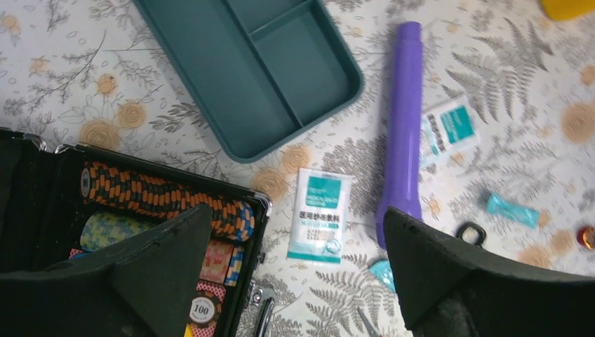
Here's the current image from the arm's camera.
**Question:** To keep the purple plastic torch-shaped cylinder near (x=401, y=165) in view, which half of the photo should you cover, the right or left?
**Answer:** left

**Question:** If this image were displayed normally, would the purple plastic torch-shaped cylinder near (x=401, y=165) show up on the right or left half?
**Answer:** right

